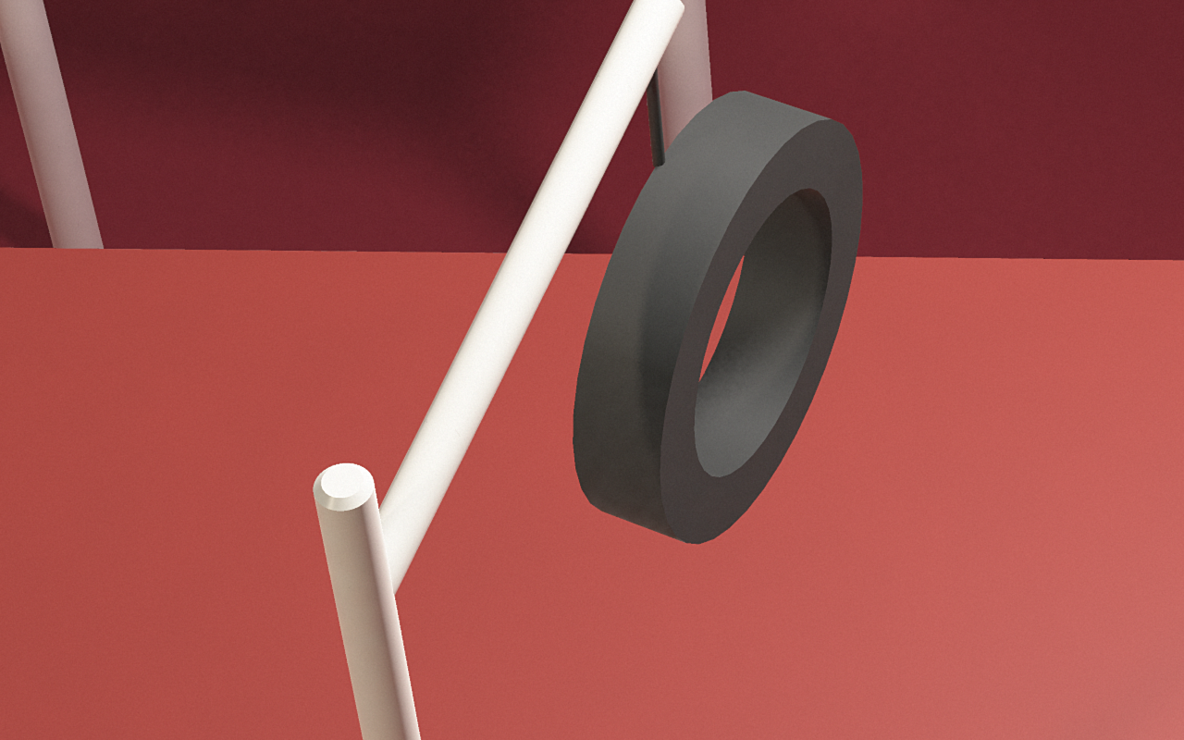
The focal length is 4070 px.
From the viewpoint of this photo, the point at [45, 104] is 7 feet away.
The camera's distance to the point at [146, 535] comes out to 4 feet.
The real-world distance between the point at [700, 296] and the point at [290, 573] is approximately 1 foot.
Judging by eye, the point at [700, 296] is 3 feet from the camera.
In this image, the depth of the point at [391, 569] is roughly 3 feet.
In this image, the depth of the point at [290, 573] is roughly 4 feet.
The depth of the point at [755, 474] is 3 feet.
